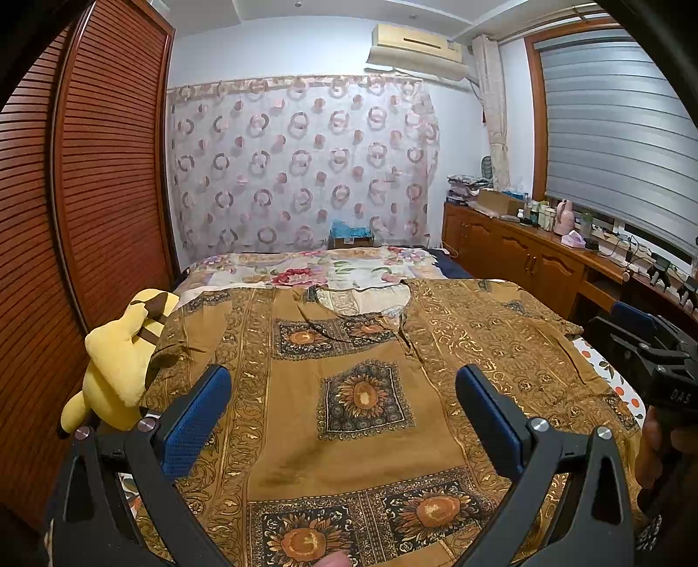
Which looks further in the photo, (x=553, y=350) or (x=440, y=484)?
(x=553, y=350)

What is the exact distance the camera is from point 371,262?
1422 mm

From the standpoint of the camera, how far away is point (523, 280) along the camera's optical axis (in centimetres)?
140.8

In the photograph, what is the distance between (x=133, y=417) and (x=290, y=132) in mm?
2042

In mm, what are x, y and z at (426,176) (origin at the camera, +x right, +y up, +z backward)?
(717, 999, -2071)

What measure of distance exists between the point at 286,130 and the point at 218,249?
1.110 m

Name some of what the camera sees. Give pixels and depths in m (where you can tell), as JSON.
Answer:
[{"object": "cluttered wooden cabinet", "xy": [524, 249], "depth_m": 1.379}, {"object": "floral bedspread", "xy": [306, 271], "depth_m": 1.334}, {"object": "brown patterned shirt", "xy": [362, 419], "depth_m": 0.248}, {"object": "yellow plush toy", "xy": [118, 371], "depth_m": 0.352}, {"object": "slatted wooden wardrobe", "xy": [66, 218]}]

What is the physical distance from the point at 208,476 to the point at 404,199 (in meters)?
2.282

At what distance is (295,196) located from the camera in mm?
2015

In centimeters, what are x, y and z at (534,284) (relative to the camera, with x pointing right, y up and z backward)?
(114.6, 5.6, -131.9)

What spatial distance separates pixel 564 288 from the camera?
1085mm

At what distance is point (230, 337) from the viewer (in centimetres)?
31.2

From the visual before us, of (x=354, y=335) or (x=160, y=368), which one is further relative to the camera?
(x=354, y=335)

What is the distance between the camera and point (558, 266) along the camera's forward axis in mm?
1125

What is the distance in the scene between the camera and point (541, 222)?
1.451 meters

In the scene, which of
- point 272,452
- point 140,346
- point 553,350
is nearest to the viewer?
point 272,452

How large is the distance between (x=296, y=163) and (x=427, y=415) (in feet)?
6.738

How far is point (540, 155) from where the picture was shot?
4.667 ft
